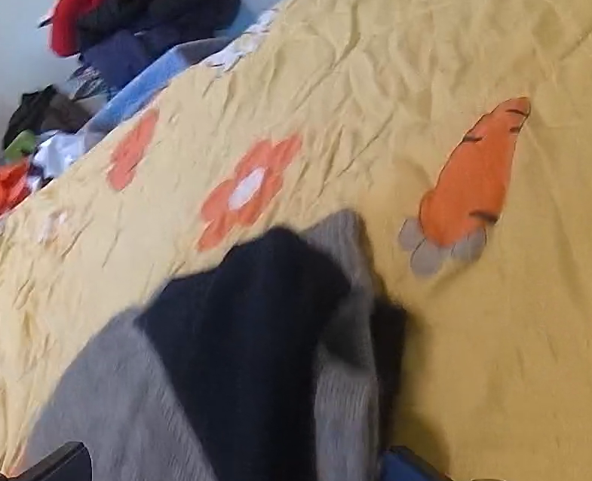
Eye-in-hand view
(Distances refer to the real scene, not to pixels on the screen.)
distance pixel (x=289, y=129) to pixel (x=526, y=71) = 7.5 inches
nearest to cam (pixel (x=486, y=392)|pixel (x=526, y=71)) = Pixel (x=486, y=392)
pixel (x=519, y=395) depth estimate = 6.3 inches
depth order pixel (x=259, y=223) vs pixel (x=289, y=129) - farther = Pixel (x=289, y=129)
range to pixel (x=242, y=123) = 18.8 inches
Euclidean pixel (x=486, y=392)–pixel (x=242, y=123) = 14.1 inches
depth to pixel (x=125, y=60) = 64.1 inches
